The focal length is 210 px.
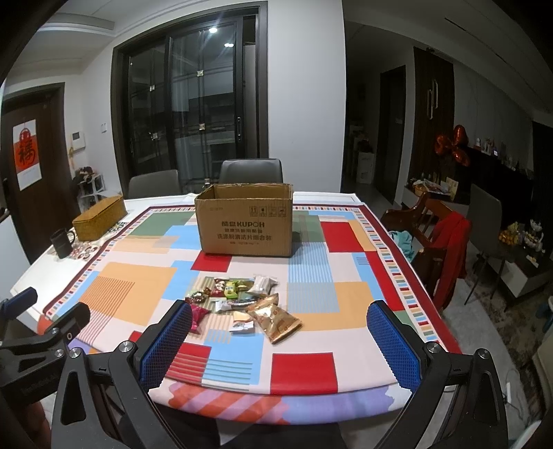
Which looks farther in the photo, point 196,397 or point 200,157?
point 200,157

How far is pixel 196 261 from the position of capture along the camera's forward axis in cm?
51.6

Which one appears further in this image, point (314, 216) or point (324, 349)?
point (314, 216)

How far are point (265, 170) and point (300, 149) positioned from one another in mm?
528

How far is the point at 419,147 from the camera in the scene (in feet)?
6.688

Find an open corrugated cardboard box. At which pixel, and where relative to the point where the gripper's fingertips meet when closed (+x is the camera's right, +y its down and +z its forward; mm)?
(246, 219), offset (-76, -79, 351)

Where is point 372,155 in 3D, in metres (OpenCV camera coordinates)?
(1.617, -1.439, 3.278)

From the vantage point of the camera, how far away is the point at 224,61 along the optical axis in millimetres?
1245

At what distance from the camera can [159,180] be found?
41.12 inches

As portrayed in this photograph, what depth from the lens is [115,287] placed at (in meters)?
0.412

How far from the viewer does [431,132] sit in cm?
187.6

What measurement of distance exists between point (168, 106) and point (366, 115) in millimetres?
3298

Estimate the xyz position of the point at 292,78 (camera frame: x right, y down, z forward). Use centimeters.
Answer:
(9.7, -117.1, 124.9)

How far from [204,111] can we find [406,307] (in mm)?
1877

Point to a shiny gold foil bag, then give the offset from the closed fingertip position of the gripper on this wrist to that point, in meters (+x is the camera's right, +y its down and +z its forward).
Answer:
[277, 319], offset (-0.006, 0.098, 0.204)

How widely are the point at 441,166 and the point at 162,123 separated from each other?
126.40 inches

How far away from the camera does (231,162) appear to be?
1.188 m

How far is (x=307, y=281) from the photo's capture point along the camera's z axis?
456mm

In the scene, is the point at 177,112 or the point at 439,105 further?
the point at 439,105
